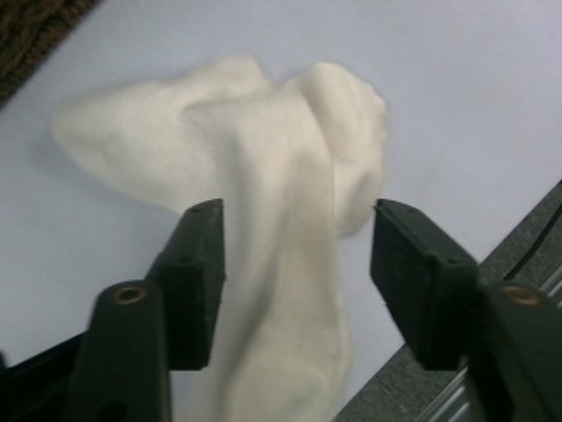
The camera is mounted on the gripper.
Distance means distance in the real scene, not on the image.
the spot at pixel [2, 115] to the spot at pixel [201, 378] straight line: 5 inches
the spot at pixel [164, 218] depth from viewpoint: 6 inches
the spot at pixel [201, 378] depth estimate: 7 inches
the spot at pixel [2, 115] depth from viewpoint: 6 inches
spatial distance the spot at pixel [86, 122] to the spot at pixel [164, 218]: 2 inches
